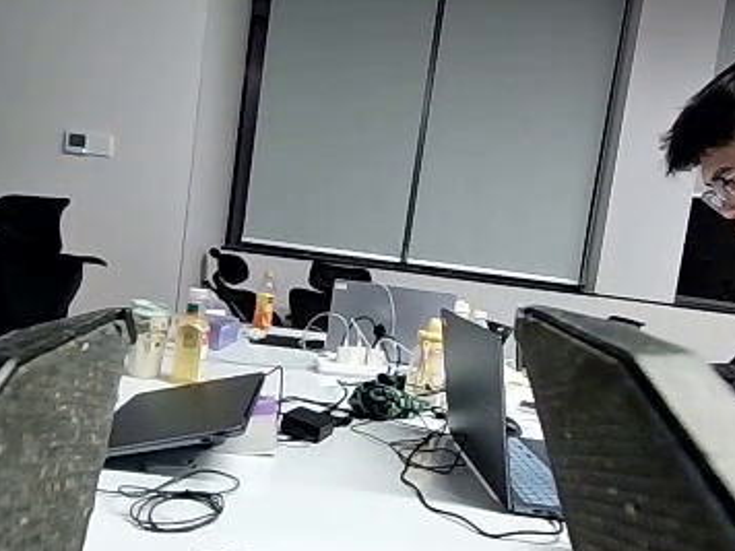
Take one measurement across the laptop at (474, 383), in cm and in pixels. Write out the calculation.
Physical size ~ 34.4 cm
Endpoints: (446, 309), (526, 515)
Size in the image = sqrt((526 - 446)**2 + (515 - 309)**2) = 221 px
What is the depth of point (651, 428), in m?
0.064
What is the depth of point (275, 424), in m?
0.897
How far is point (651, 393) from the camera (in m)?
0.065
